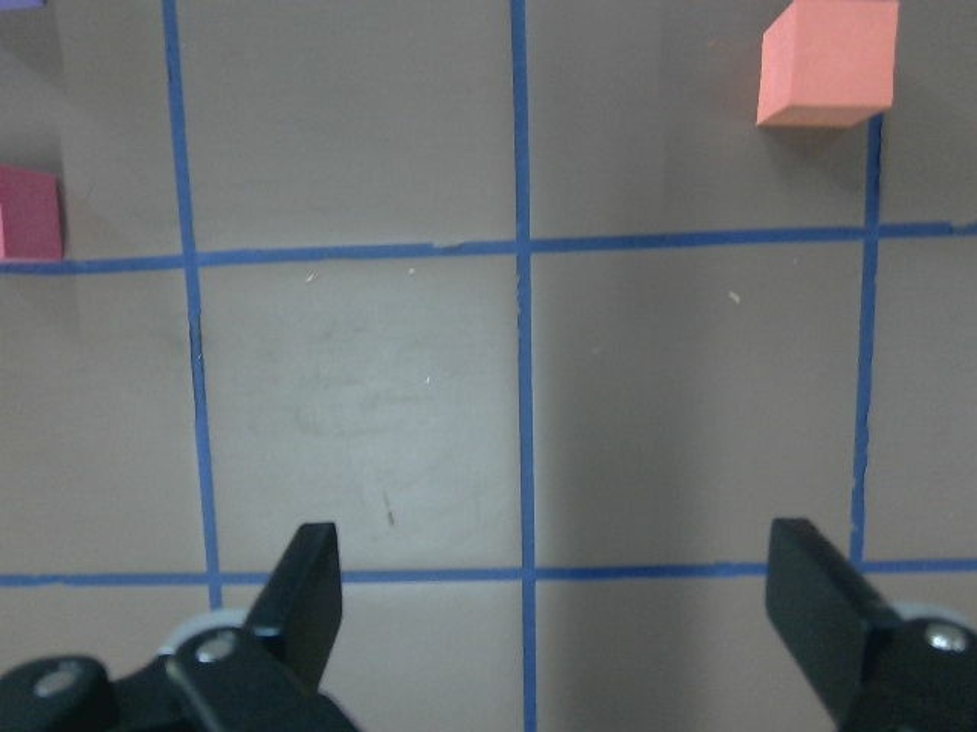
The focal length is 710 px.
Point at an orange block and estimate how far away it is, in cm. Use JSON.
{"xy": [829, 49], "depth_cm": 42.0}
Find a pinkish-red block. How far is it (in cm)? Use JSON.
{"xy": [28, 194], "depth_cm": 47.6}
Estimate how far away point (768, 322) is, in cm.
50.0
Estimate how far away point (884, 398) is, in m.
0.505
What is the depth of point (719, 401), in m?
0.509
